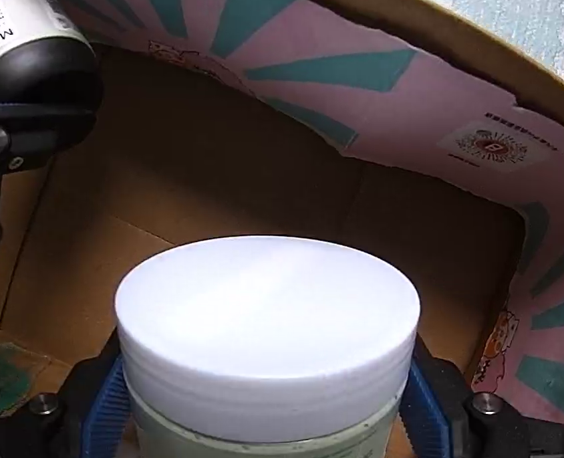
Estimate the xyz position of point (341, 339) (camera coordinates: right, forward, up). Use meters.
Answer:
(0.011, 0.072, -0.020)

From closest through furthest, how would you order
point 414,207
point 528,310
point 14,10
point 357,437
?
point 357,437
point 14,10
point 528,310
point 414,207

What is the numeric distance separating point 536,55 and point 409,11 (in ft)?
0.503

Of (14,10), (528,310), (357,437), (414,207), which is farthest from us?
(414,207)

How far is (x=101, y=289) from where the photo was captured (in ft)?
0.570

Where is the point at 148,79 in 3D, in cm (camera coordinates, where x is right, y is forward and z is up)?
(-6.0, 17.0, 6.7)

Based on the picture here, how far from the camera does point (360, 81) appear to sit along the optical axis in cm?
11.0

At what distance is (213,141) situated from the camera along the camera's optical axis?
0.172m

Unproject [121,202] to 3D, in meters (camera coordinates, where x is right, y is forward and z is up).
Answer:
(-0.072, 0.173, 0.012)

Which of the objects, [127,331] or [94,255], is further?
[94,255]

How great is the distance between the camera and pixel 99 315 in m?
0.174

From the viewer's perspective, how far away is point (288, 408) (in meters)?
0.062

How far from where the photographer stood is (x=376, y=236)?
17.2cm

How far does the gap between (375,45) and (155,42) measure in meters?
0.095

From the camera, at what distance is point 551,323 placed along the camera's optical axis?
0.127 m

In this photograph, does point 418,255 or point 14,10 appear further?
point 418,255

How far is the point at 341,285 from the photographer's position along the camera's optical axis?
0.300 ft

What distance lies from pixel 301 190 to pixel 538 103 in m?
0.105

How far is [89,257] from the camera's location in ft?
0.570

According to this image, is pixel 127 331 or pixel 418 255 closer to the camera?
pixel 127 331

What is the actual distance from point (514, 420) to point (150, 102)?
0.177 meters

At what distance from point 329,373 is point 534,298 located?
0.125m

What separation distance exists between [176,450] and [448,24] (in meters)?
0.106
